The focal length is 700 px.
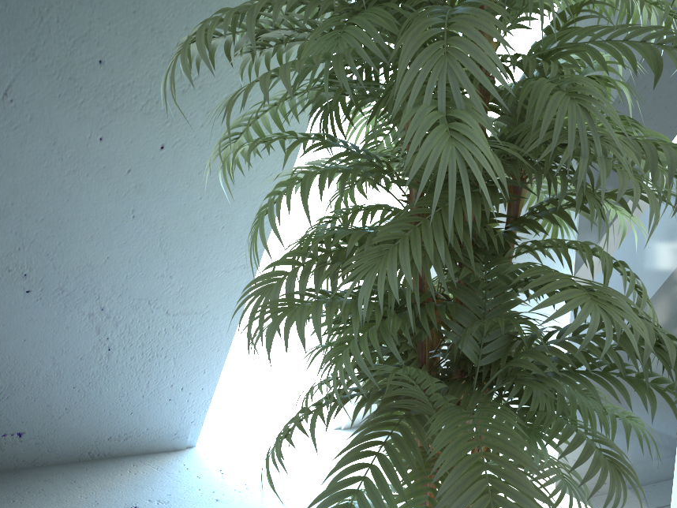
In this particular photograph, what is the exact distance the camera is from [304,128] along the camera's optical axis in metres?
2.07

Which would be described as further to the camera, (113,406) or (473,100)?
(113,406)

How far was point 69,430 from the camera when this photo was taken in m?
2.68

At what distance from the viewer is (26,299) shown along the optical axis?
216 centimetres

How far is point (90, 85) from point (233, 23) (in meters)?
0.73

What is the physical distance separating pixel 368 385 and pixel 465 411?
0.19m

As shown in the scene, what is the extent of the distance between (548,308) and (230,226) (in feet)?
4.22

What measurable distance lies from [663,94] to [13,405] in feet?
8.01

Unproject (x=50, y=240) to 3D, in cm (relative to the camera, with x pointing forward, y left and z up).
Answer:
(204, 83, 4)

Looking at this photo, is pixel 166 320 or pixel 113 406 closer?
pixel 166 320

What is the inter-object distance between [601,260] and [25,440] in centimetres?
229

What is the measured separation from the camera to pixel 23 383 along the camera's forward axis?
2.42 metres

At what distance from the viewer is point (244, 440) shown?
3.16 m

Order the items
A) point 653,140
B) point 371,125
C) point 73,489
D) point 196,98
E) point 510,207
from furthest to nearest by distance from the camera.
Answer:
point 73,489
point 196,98
point 371,125
point 510,207
point 653,140

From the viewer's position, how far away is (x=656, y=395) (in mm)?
2261

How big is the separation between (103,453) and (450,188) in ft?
8.05

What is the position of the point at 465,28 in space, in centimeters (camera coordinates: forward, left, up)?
(92, -17, 30)

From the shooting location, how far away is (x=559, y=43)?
3.95ft

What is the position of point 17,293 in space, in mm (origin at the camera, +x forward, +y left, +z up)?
(2136, 963, -117)

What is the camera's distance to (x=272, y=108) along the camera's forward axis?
1.37 meters

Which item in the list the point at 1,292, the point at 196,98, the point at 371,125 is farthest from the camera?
the point at 1,292

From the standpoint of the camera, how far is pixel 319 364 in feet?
11.5

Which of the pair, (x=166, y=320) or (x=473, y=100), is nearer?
(x=473, y=100)
